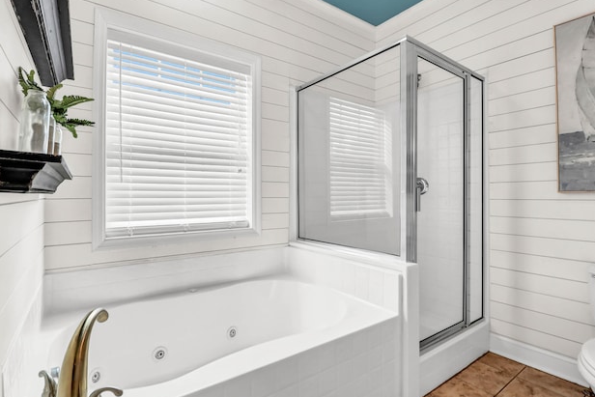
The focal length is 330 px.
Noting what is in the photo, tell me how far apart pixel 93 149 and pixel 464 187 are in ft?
7.42

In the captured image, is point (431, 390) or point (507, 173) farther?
point (507, 173)

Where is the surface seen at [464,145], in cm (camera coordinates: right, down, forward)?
(111, -35, 223)

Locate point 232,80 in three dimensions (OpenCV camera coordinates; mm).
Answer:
(-456, -822, 2311)

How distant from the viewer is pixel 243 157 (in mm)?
2362

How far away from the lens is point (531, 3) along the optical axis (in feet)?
7.08

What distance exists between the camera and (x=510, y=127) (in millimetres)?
2255

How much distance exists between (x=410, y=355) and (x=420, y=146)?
1106 mm

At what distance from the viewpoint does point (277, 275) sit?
2424 mm

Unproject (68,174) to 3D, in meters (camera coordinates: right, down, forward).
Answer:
(-0.75, -0.08, 1.07)

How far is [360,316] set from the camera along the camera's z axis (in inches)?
64.4

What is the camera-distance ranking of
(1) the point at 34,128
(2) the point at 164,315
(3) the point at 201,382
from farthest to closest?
(2) the point at 164,315, (3) the point at 201,382, (1) the point at 34,128

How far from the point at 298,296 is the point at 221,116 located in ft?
4.31

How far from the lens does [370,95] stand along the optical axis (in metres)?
2.07

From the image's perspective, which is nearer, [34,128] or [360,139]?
[34,128]

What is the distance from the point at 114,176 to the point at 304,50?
171 cm

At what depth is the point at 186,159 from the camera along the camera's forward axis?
2.11m

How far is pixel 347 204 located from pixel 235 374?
1437 mm

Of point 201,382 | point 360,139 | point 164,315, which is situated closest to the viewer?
point 201,382

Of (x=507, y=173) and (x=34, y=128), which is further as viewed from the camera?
(x=507, y=173)

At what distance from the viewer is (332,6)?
2801mm

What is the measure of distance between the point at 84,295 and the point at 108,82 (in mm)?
1183

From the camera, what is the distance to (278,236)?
2.50m
